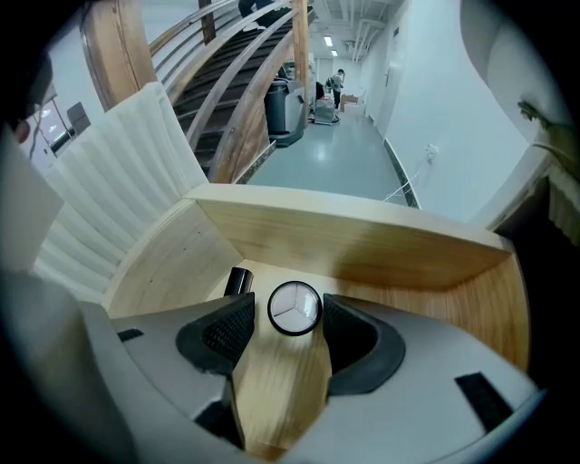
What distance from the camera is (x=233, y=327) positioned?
6.4cm

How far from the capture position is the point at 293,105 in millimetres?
1161

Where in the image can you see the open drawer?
[344, 249]

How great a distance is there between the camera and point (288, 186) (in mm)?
1054

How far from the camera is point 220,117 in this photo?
79.0 centimetres

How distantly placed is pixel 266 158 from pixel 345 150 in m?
0.91

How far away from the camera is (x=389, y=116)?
1345mm

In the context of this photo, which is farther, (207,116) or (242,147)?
(242,147)

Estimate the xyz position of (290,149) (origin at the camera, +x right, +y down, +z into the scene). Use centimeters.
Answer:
(0.8, -90.5, 142.1)

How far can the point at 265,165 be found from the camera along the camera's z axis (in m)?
1.25

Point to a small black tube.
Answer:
(239, 281)

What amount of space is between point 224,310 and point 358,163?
1.55 metres

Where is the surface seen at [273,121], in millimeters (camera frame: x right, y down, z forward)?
(-172, -1118, 1208)

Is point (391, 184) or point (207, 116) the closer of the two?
point (207, 116)

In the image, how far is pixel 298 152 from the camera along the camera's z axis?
1.36 m

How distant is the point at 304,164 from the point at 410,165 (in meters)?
0.95

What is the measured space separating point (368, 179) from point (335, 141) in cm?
85.3

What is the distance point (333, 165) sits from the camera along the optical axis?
47.53 inches

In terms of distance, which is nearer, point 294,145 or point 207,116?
point 207,116
